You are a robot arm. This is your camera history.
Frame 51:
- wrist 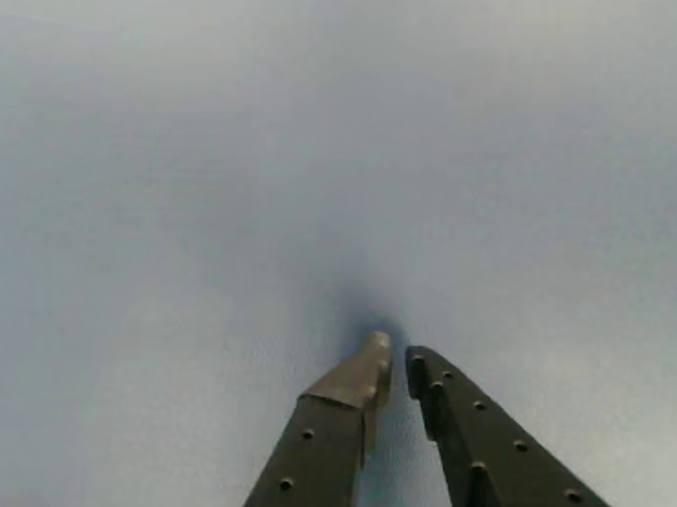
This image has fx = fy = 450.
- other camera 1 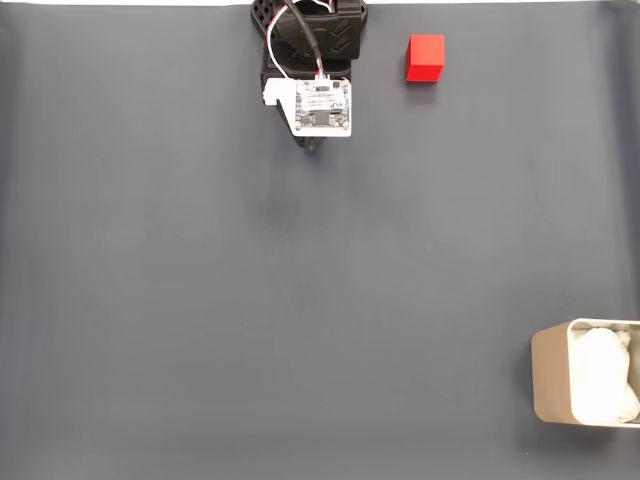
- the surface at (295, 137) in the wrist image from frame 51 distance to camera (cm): 14.3
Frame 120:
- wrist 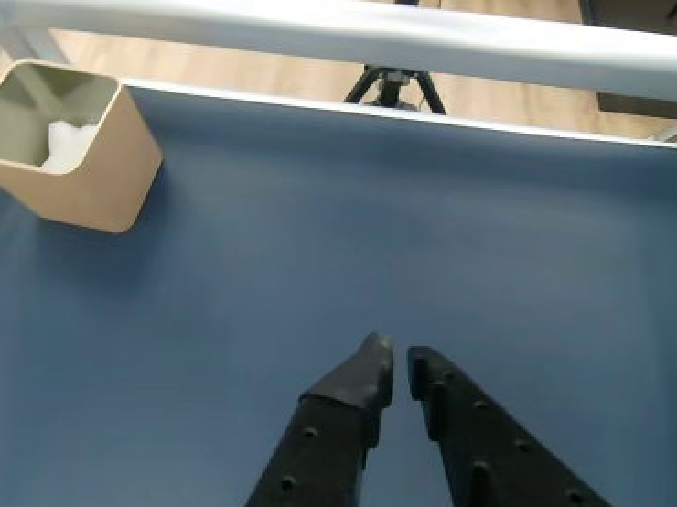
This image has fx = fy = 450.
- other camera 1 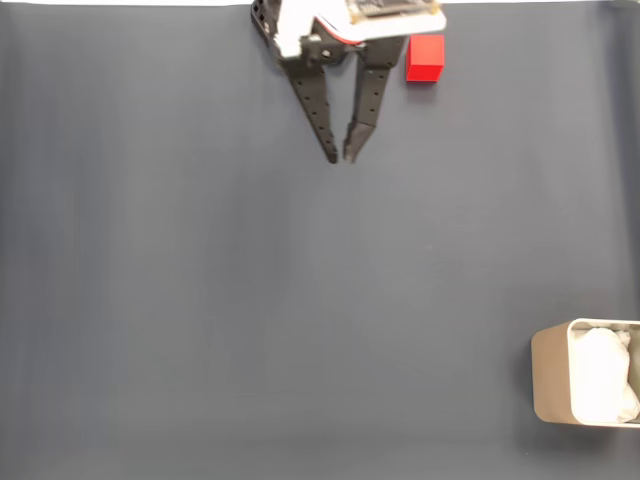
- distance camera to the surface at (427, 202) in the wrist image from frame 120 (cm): 32.6
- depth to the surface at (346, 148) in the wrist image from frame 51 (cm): 14.4
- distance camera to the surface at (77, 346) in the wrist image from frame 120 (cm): 28.5
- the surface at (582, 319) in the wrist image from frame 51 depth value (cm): 14.9
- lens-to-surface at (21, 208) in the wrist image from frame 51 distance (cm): 14.1
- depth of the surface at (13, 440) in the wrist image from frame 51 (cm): 14.4
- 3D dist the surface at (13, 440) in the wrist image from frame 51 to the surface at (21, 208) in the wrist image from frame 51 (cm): 7.3
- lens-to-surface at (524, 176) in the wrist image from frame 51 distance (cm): 14.6
